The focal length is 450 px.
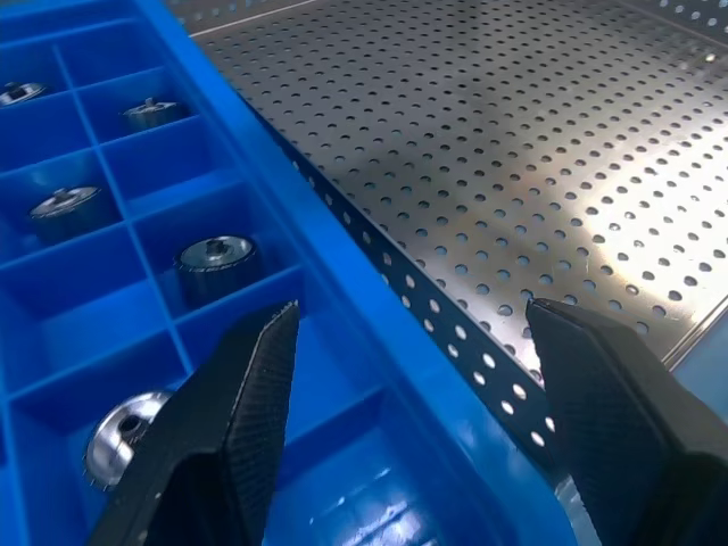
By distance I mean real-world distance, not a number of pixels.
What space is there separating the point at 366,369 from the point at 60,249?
0.410ft

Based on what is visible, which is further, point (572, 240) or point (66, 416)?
point (572, 240)

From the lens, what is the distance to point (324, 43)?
37.0cm

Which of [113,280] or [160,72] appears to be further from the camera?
[160,72]

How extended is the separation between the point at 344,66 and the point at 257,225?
8.27 inches

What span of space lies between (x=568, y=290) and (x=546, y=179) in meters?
0.086

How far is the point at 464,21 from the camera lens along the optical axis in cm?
40.3

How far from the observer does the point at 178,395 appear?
0.068m

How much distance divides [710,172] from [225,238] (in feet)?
1.002

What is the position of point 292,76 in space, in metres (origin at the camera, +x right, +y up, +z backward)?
(-0.055, 0.151, -0.339)

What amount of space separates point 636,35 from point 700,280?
0.280m

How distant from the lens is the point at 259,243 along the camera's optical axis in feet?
0.674

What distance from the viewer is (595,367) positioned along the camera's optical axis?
74 millimetres

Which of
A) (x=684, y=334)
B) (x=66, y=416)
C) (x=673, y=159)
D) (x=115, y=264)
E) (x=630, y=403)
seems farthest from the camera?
(x=673, y=159)

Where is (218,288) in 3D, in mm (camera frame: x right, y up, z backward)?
(-57, -5, -173)

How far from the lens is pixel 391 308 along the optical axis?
0.135m

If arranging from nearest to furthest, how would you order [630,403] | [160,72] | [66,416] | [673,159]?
[630,403], [66,416], [160,72], [673,159]

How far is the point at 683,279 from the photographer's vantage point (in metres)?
0.235

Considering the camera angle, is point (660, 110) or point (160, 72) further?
point (660, 110)

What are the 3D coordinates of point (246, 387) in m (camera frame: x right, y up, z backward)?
(-0.018, -0.018, -0.069)

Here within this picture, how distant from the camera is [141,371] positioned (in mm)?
151

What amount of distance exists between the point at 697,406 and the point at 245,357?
0.069 meters

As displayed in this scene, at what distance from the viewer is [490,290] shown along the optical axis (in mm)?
227
